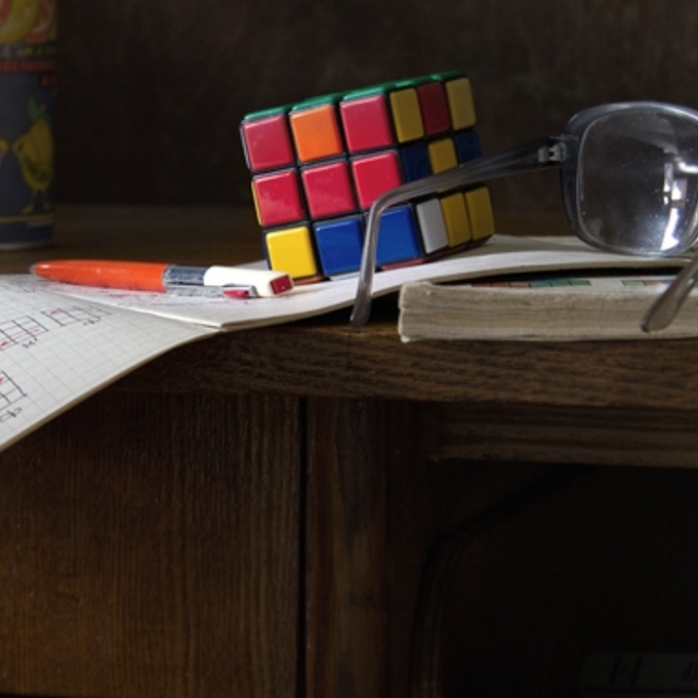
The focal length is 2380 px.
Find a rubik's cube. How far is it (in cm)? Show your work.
Position in the image: (359, 169)
Opposite edges: (253, 199), (479, 146)
Size in the image = sqrt((479 - 253)^2 + (199 - 146)^2) = 232 px
Actual size: about 7.0 cm
Depth = focal length * actual size / size in the image = 2380 * 7.0 / 232 = 71.8 cm
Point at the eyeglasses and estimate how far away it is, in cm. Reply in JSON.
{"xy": [685, 182], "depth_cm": 70.7}
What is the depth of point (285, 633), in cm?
70.6
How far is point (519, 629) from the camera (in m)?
0.774
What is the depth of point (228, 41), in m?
1.108
